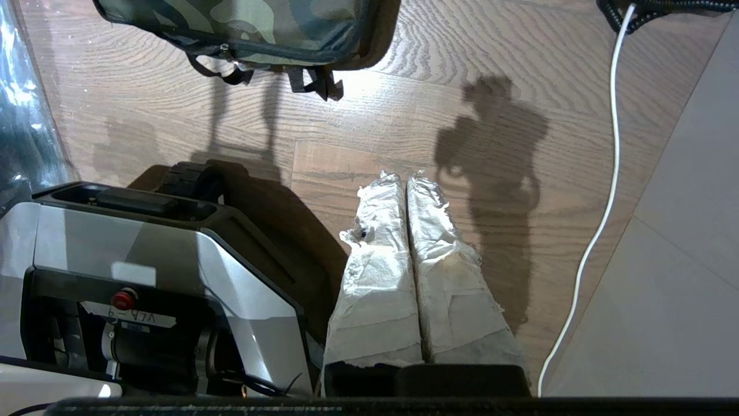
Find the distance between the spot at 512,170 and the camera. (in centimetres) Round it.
64 centimetres.
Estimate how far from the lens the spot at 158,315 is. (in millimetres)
514 millimetres.
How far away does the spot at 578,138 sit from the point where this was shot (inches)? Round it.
24 inches.
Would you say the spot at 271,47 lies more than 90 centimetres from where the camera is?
No.
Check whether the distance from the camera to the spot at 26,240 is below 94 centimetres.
Yes.
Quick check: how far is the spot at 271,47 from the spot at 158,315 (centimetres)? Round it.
39 centimetres.
